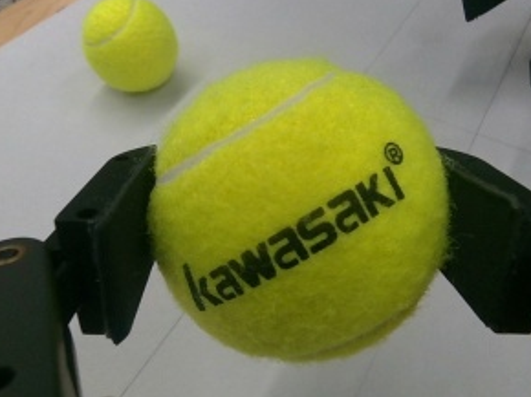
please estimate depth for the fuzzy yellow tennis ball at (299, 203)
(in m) 0.057 meters
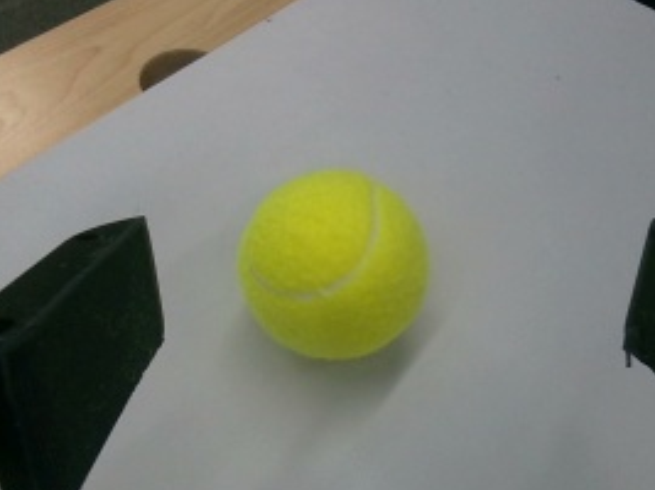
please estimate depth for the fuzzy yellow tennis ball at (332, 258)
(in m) 0.160 meters
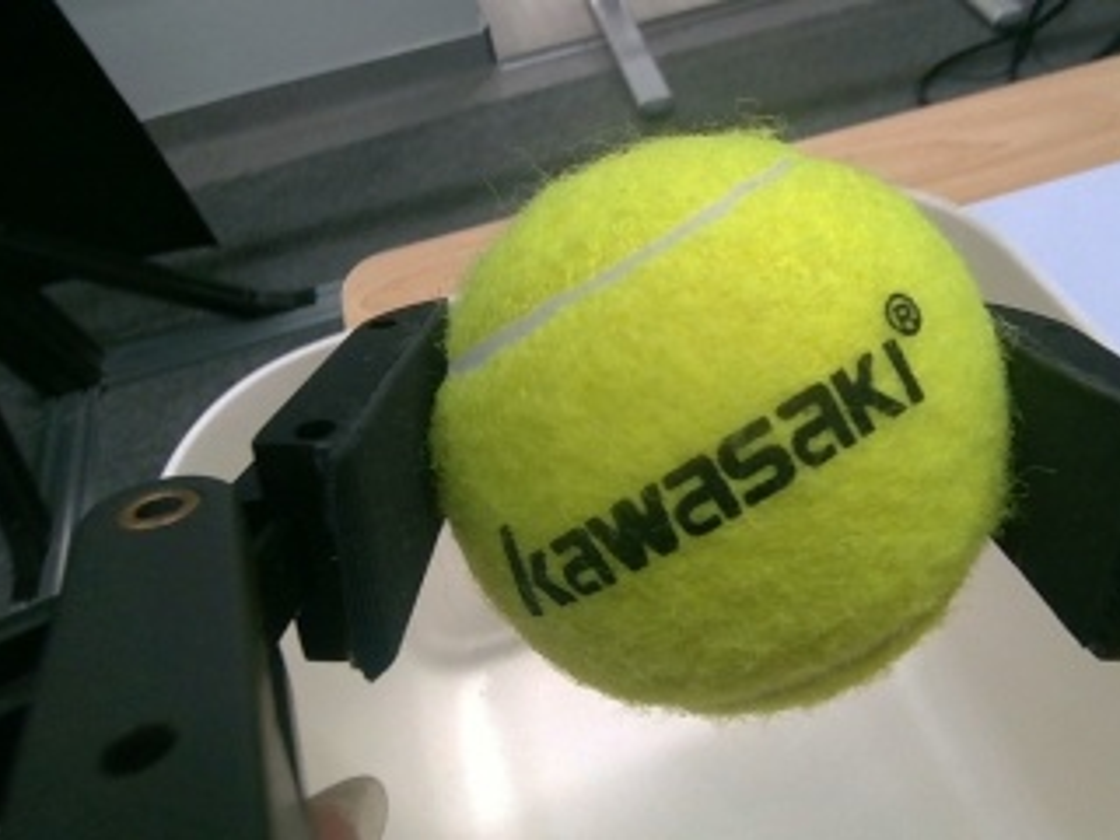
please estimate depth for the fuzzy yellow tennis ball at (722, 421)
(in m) 0.057 meters
